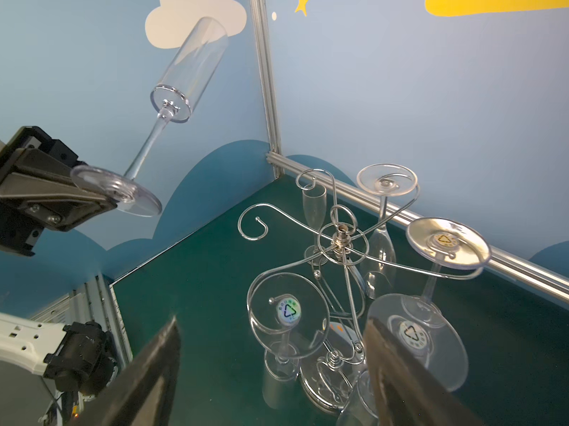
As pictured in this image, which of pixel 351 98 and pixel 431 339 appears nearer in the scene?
pixel 431 339

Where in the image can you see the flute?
(190, 70)

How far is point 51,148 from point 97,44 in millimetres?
472

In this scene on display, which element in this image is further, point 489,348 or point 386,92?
point 386,92

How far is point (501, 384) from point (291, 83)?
82.3cm

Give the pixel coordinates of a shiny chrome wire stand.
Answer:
(341, 236)

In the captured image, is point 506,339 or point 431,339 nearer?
point 431,339

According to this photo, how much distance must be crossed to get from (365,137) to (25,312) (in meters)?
1.043

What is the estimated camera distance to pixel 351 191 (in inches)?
29.82

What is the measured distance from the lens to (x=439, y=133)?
54.3 cm

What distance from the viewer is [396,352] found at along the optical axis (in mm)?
79

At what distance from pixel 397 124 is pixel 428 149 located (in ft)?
0.296

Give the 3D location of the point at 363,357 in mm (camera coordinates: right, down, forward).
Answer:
(142, 247, 473)

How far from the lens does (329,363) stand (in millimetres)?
478

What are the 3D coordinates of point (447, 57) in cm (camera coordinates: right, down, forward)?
(30.9, -28.0, 46.1)

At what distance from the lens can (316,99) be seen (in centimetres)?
73.3

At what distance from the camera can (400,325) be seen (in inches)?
8.19

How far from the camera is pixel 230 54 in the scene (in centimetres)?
71.6

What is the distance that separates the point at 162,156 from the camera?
700 millimetres
